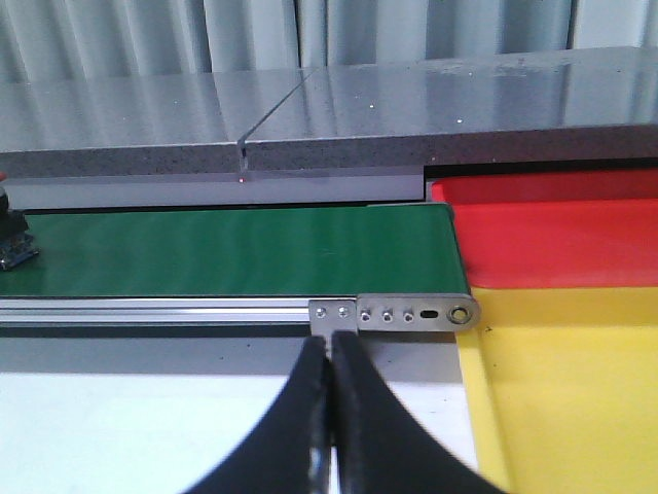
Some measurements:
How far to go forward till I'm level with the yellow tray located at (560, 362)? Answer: approximately 21.2cm
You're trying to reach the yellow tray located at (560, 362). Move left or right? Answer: right
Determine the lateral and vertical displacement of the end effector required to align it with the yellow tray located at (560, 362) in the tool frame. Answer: 16.3cm to the right; 14.2cm down
